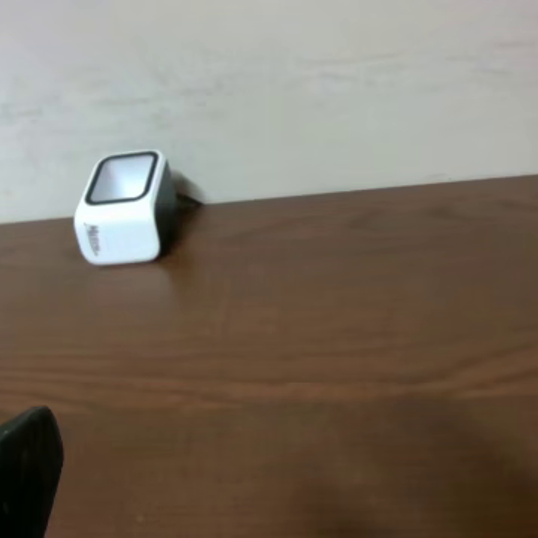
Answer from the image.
The white cube scanner — left of the gripper or not?
A: Yes
B: No
Answer: A
Report the distance the white cube scanner lies ahead of the fingertips along the gripper's heading.
A: 377 mm
B: 639 mm
Answer: A
